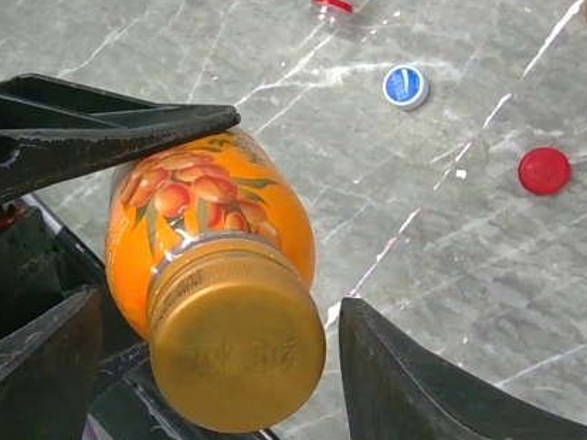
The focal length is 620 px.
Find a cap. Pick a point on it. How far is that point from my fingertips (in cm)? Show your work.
Where the fingertips would meet: at (216, 304), depth ≈ 14.9 cm
Cap: at (238, 351), depth ≈ 13.6 cm
Forward = object depth - fingertip depth = 13.6 - 14.9 = -1.3 cm
Right of the fingertips ≈ 0.5 cm
Down from the fingertips ≈ 0.9 cm
Total distance = √(forward² + right² + down²) = √((-1.3)² + 0.5² + 0.9²) = 1.7 cm
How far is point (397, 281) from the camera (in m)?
0.460
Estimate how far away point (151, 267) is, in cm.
16.1
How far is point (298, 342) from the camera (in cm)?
13.7
